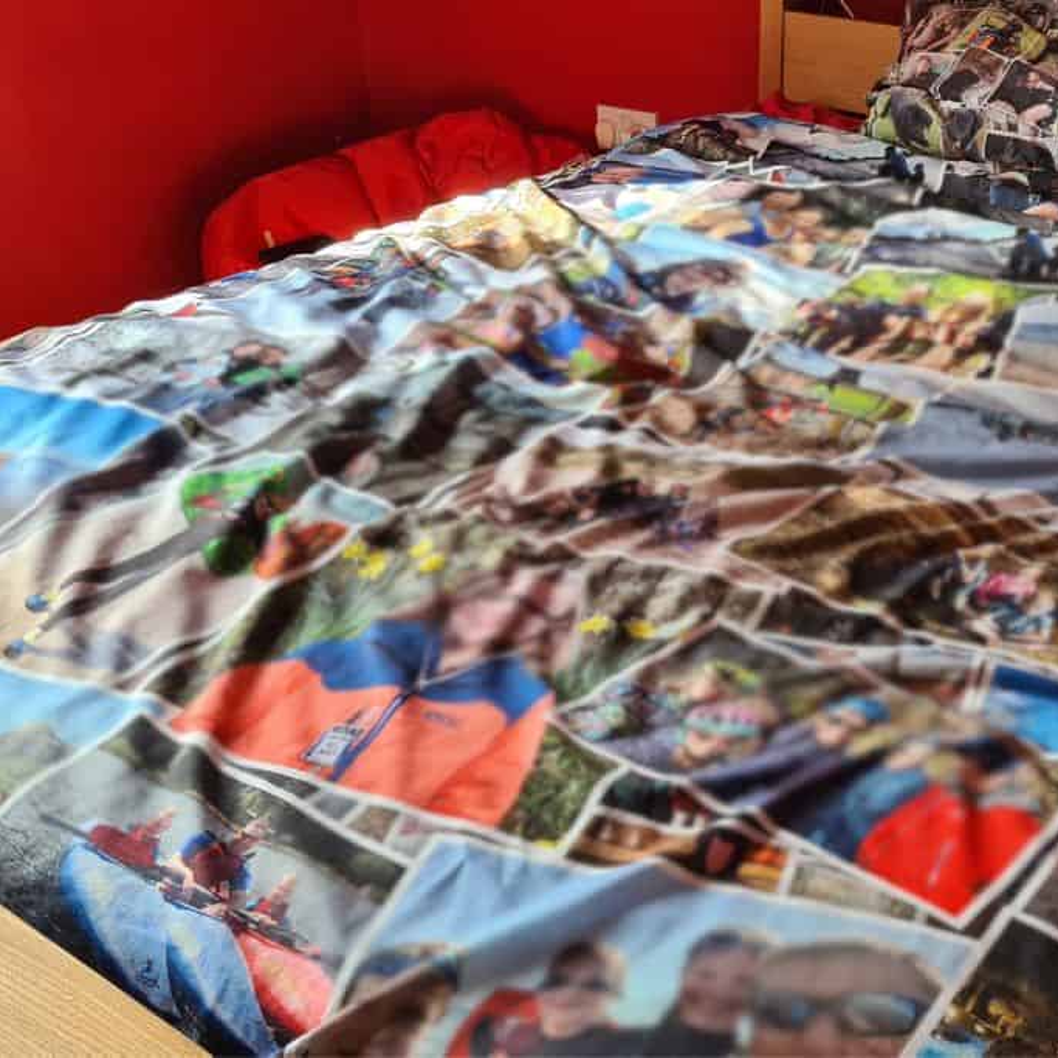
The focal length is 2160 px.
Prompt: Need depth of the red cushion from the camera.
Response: 10.7 feet

